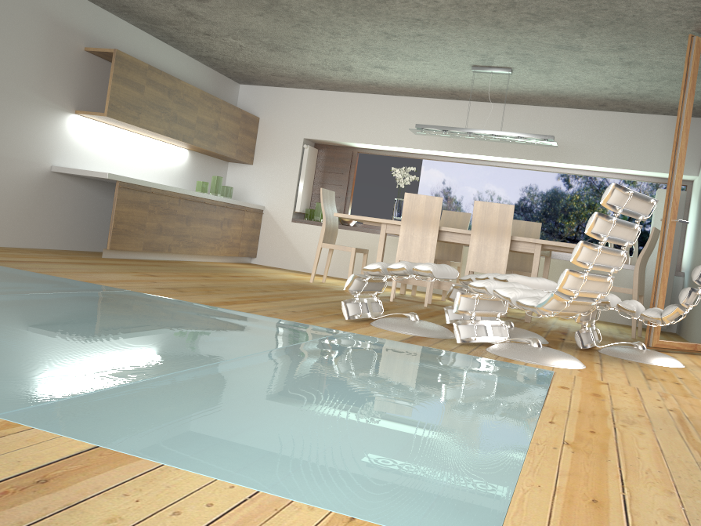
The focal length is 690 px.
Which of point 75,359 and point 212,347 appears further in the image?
point 212,347

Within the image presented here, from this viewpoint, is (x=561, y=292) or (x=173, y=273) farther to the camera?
(x=173, y=273)

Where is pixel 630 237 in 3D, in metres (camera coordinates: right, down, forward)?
(1.52, -0.14, 3.74)

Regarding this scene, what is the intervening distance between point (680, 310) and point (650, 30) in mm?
2328

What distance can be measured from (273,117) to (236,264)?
219 cm

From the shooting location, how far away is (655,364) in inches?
173

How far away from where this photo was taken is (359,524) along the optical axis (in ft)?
4.13

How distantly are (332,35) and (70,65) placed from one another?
253 centimetres

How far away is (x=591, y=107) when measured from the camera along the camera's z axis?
315 inches

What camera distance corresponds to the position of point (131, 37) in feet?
24.3

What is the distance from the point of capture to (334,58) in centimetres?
753

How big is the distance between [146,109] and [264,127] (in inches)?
99.4

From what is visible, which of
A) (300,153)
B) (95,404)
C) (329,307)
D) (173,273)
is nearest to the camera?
(95,404)

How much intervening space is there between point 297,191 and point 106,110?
3227mm

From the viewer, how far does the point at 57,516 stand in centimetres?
112

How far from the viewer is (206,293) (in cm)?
479

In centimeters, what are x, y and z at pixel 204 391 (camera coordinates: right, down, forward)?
(-43, 38, 205)

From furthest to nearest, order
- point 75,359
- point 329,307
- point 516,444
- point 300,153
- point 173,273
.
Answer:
point 300,153, point 173,273, point 329,307, point 75,359, point 516,444

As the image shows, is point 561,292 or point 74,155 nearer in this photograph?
point 561,292

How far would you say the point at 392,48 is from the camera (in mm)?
6841

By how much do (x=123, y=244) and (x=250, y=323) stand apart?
11.9 ft

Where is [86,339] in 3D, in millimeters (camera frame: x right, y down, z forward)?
(-969, 281, 2569)

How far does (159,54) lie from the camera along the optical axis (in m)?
7.88
